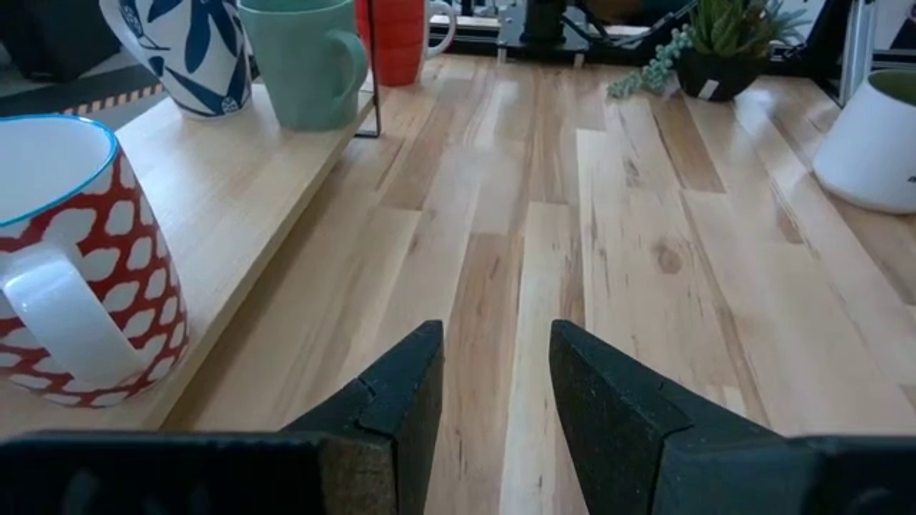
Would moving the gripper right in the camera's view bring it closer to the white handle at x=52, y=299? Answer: no
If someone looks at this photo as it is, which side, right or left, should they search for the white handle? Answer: left
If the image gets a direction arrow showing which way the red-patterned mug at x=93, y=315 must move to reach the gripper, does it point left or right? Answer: right
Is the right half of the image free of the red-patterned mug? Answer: yes
